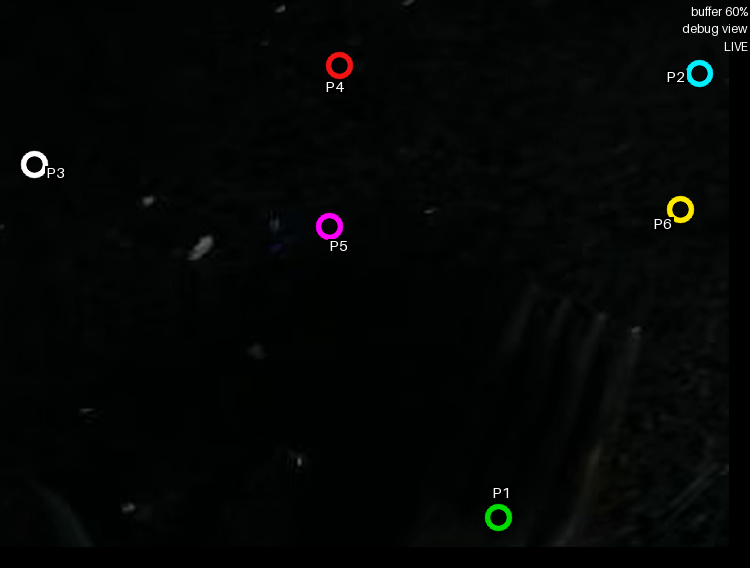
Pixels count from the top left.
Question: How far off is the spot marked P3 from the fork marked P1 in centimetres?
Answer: 13.1 centimetres.

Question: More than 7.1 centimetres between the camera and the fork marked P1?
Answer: Yes.

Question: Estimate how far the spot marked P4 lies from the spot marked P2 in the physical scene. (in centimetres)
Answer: 7.0 centimetres.

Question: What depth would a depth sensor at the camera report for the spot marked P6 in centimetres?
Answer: 13.7 centimetres.

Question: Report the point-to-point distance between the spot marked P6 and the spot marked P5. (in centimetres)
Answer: 6.4 centimetres.

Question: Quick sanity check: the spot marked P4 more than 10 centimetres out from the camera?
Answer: Yes.

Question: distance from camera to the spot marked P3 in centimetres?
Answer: 19.0 centimetres.

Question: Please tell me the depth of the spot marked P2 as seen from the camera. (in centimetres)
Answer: 14.6 centimetres.

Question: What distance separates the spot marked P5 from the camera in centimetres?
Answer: 15.9 centimetres.

